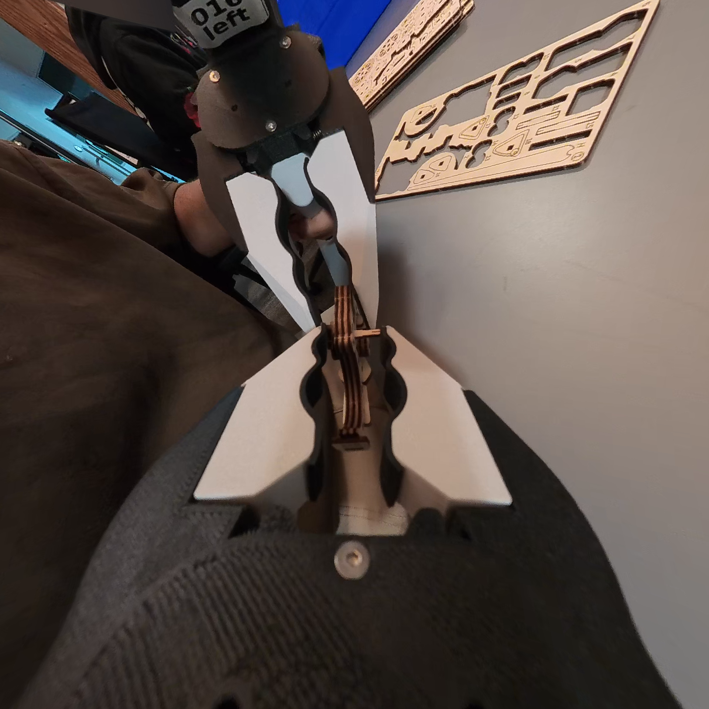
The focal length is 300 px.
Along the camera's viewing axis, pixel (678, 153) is 0.119 meters out.
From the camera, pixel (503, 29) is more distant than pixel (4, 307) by 0.029 meters.
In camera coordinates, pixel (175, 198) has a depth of 0.359 meters.
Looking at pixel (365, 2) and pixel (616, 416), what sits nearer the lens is pixel (616, 416).
